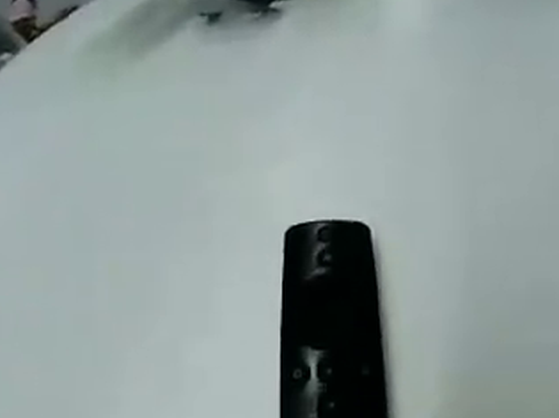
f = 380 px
the white table seen at (x=112, y=317) further than 10 centimetres from cam

yep

Depth ordering question: the spot at pixel (x=513, y=216) in front of the spot at pixel (x=244, y=413) relative to the camera?

nope

what's the real distance the spot at pixel (x=251, y=209) to the spot at pixel (x=485, y=325)
Roughly is fine. Write numbers in words.

thirteen centimetres

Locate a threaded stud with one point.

threaded stud not found

Estimate how far from the lens the remote seen at (x=330, y=388) is. Roughly is fine. Write numbers in words.

twelve centimetres

